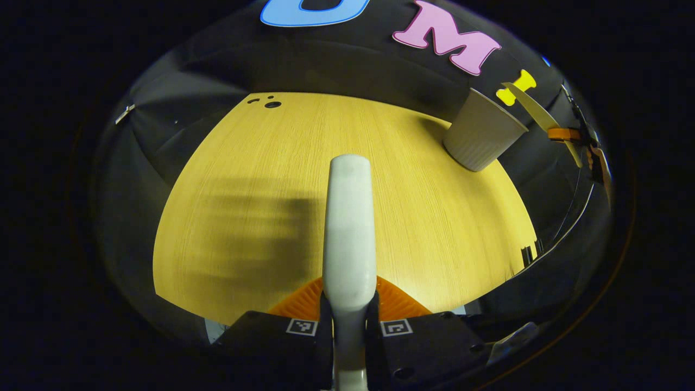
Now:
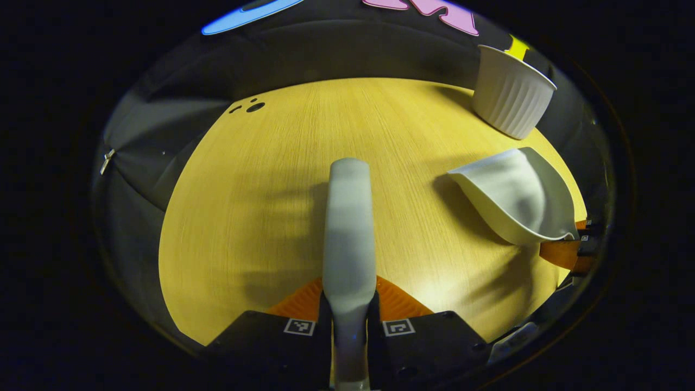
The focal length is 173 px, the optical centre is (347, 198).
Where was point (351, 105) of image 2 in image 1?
[350, 123]
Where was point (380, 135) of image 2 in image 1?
[366, 151]
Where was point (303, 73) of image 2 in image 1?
[317, 84]
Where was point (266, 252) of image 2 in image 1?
[281, 212]
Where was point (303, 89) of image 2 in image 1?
[314, 99]
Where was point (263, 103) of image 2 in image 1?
[279, 102]
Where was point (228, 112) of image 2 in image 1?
[246, 101]
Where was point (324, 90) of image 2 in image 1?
[331, 105]
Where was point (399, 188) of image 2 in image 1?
[371, 186]
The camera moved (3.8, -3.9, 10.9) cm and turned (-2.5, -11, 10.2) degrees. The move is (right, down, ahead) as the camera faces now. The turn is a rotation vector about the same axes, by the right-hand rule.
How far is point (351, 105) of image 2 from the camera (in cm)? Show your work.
In image 1: (350, 123)
Lens distortion: too large to triangulate
Estimated depth ≈ 31.0 cm
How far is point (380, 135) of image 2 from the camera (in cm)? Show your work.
In image 1: (366, 151)
Lens distortion: too large to triangulate
Estimated depth ≈ 24.7 cm
